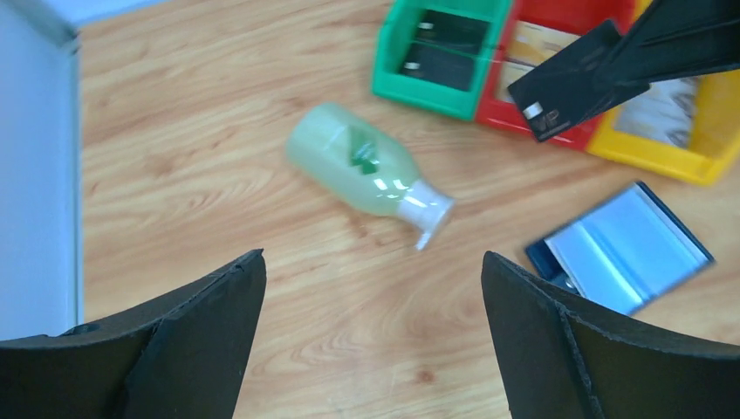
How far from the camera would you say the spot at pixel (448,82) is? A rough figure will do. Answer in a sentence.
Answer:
It's roughly 46 cm from the lens.
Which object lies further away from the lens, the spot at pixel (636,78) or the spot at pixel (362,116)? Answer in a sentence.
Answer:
My answer is the spot at pixel (362,116).
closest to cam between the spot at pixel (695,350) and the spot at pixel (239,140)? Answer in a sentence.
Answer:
The spot at pixel (695,350) is in front.
